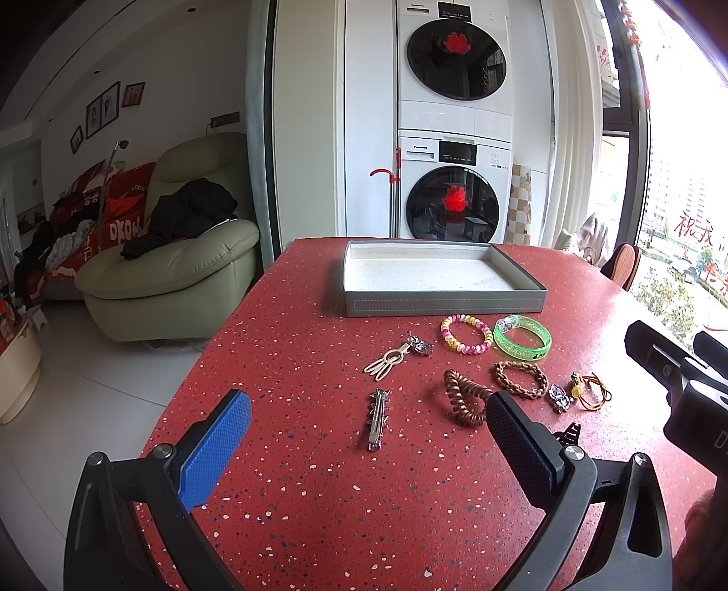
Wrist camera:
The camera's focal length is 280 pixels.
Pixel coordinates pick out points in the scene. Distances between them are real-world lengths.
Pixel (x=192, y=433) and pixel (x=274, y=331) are 27.0 cm apart.
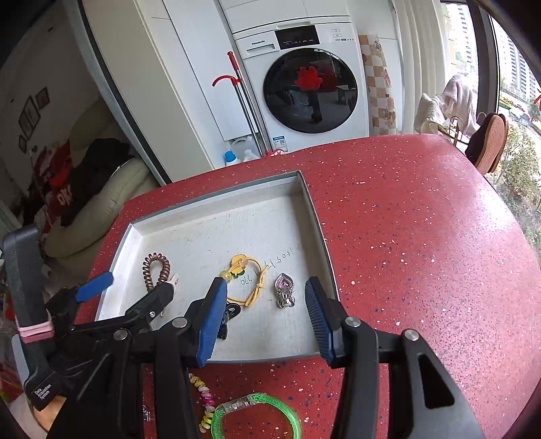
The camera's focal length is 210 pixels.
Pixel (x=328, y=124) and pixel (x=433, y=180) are 95.0 cm apart.
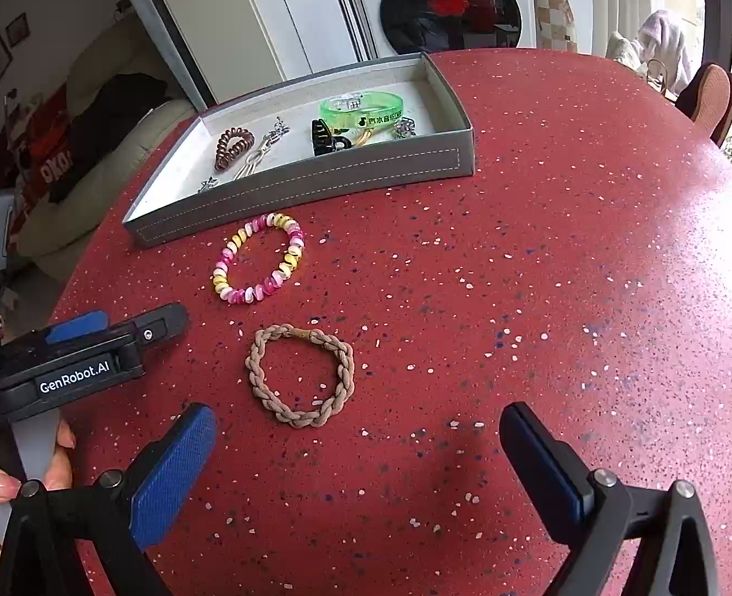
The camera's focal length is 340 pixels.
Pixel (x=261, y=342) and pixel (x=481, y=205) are 15.2 cm apart.
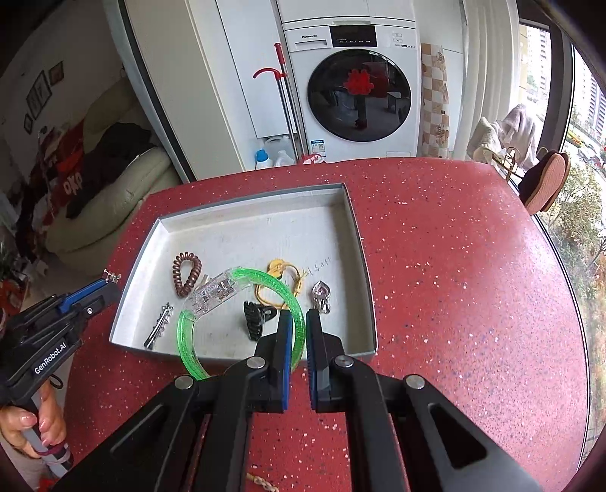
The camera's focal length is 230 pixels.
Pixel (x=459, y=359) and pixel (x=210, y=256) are 31.2 cm apart.
